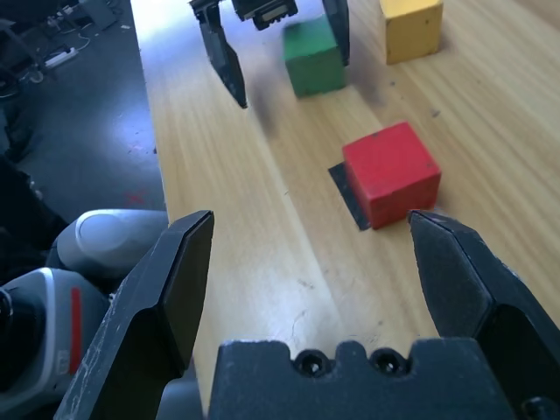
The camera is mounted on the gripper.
Q: how long is the thing, the green block near <311, 52>
A: 5.7 cm
Q: Is it the red block near <394, 175> or the matte yellow cube near <413, 21> that's farther from the camera?
A: The matte yellow cube
Q: need width of the green block near <311, 52>
A: 4.0 cm
Q: Distance between the matte yellow cube near <413, 21> and the red block near <394, 175> please
A: 13.9 cm
